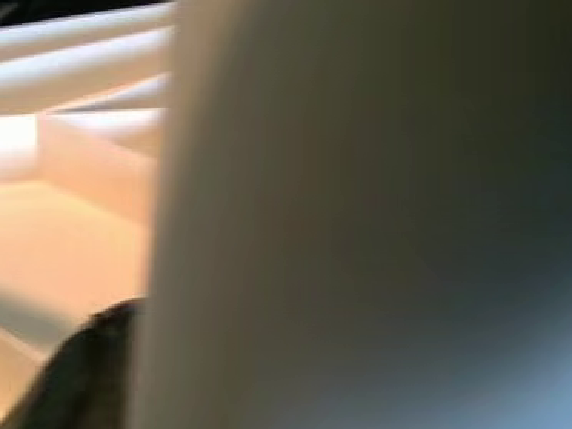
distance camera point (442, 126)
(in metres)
0.05 metres

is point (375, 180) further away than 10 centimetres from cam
Nope

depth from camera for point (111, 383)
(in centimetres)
7 centimetres

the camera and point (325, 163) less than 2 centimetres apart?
Nope

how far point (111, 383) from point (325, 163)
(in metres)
0.04 metres

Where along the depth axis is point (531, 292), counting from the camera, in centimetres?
5 centimetres

